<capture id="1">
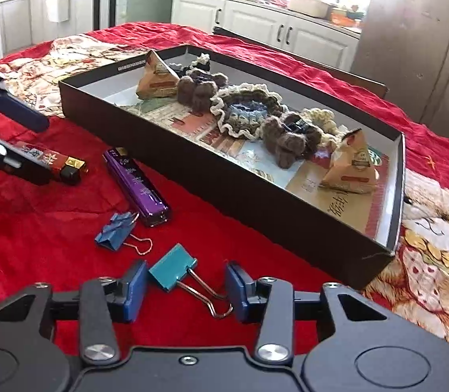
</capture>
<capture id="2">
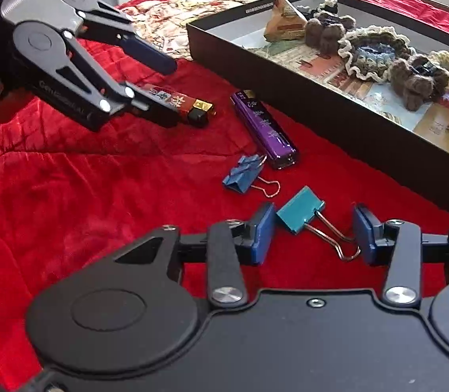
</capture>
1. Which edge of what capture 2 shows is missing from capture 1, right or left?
left
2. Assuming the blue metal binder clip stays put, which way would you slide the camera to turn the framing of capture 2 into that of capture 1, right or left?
right
